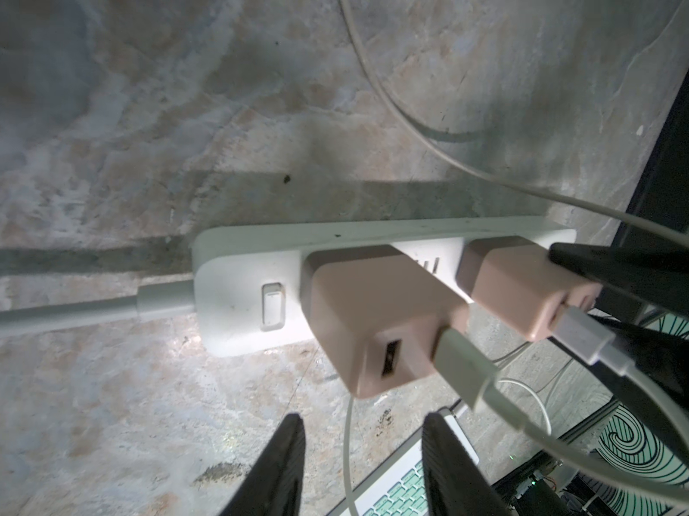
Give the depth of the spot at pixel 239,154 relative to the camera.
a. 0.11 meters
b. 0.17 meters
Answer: a
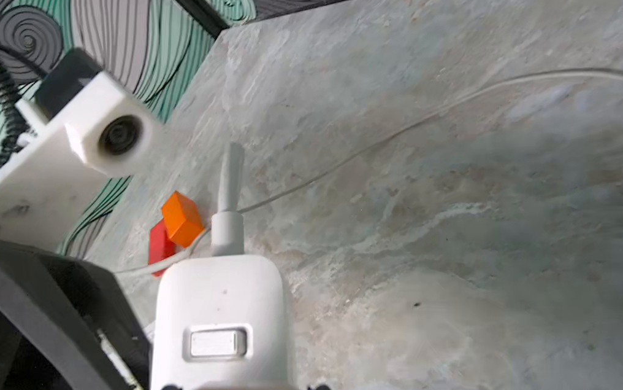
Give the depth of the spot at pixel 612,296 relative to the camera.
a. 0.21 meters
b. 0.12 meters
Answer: a
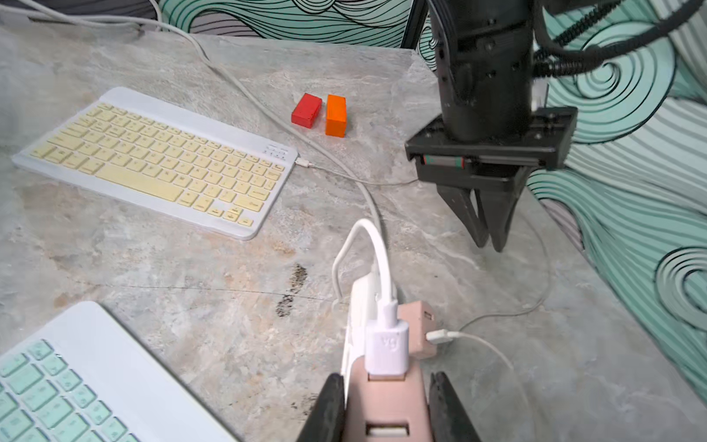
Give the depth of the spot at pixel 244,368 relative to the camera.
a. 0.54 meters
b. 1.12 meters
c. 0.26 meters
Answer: c
